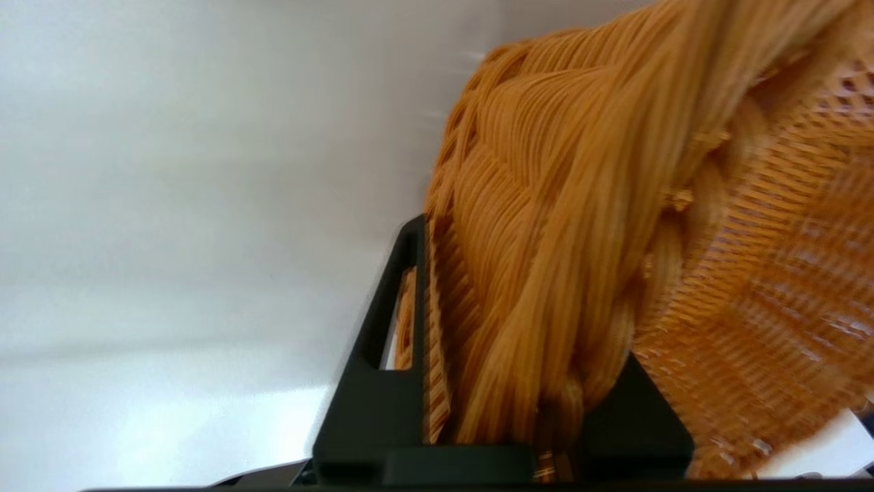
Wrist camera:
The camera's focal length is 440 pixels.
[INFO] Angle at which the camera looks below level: 45 degrees
